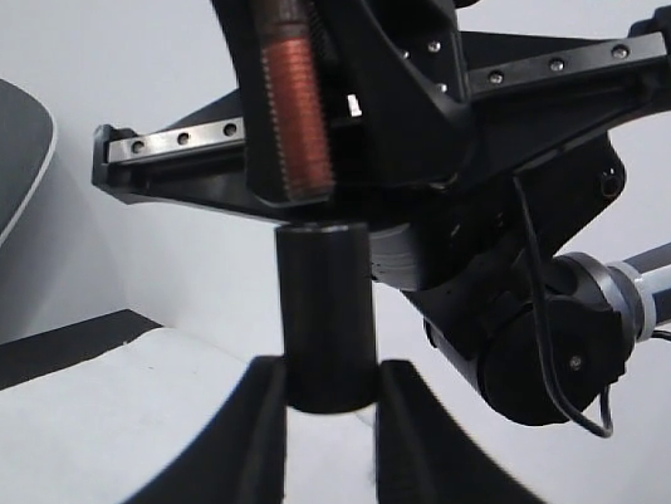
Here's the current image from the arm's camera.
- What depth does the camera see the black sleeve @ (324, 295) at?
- 4.3 inches
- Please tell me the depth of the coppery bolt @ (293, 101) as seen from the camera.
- 4.5 inches
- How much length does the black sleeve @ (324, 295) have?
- 1.3 inches
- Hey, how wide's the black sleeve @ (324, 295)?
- 0.7 inches
